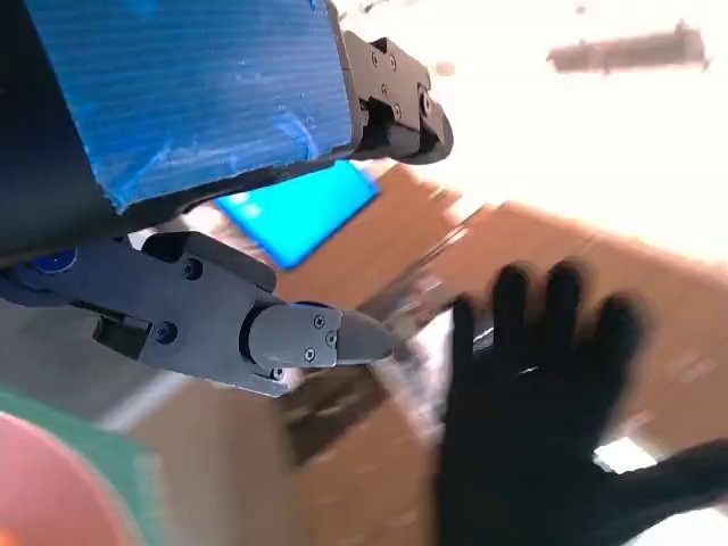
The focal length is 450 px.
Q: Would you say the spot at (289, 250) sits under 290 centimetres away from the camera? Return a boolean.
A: True
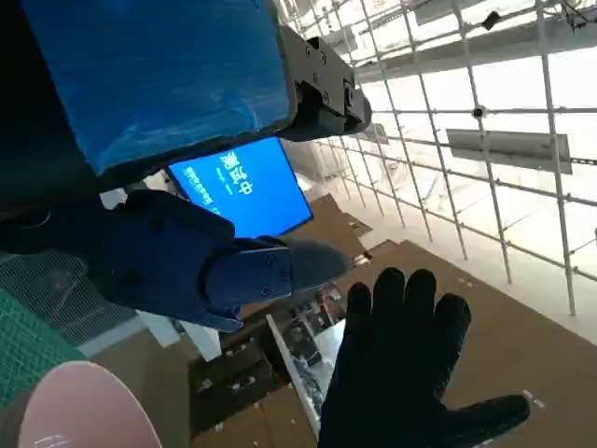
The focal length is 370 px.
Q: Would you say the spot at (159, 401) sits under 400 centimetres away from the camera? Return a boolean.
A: True
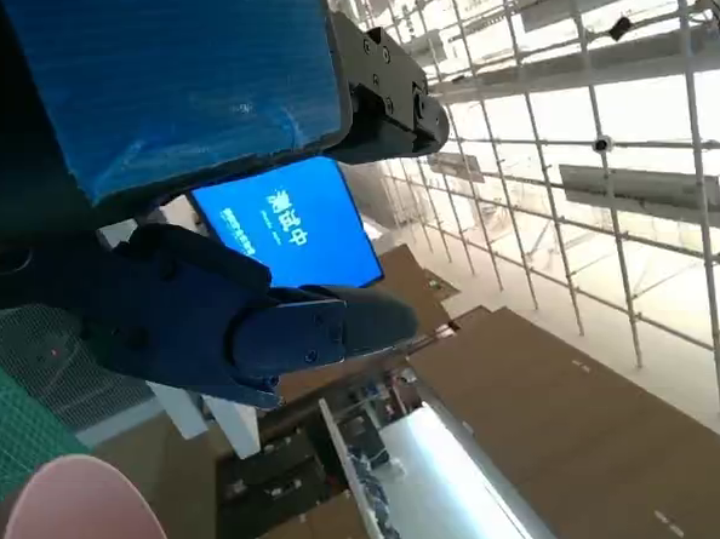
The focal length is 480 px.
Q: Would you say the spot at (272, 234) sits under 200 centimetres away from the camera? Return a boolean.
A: True
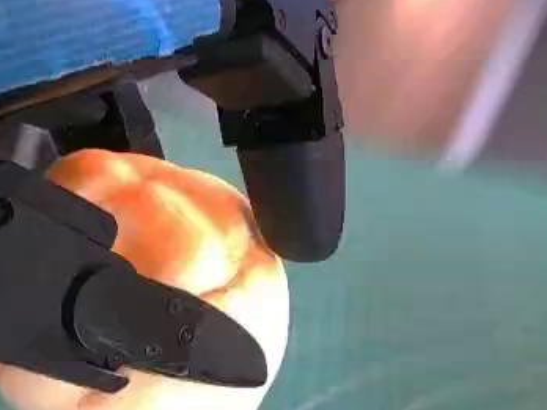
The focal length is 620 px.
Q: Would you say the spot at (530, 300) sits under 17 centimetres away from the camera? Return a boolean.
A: False
